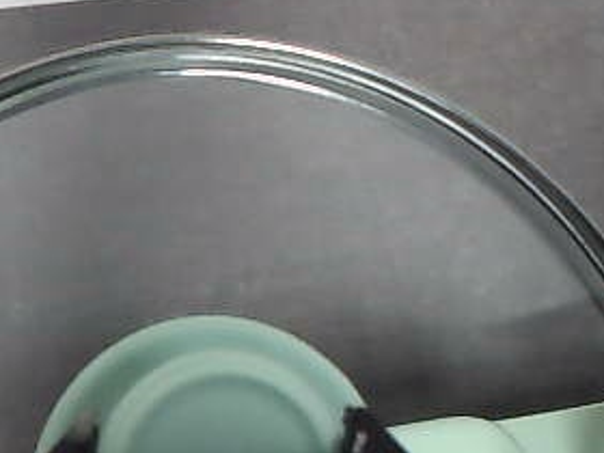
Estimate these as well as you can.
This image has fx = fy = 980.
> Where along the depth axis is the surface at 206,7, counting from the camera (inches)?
Around 24.7 inches.
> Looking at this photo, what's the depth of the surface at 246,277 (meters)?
It's roughly 0.537 meters from the lens.
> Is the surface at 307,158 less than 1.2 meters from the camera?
yes
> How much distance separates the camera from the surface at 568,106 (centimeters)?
It's roughly 62.7 centimeters from the lens.
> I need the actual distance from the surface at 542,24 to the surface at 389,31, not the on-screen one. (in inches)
Somewhere around 4.0 inches.
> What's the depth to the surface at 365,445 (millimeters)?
The surface at 365,445 sits about 110 millimeters away.
